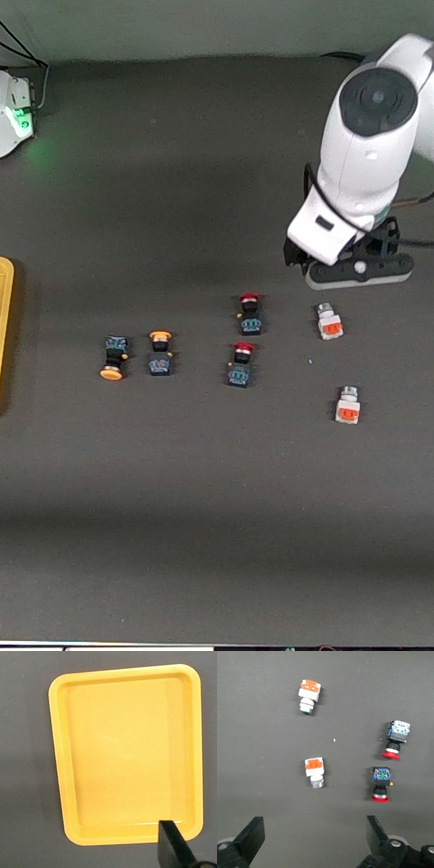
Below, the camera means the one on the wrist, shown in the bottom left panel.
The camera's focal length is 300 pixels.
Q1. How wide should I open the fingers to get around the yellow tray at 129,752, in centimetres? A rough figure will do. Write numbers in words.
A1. twenty-six centimetres

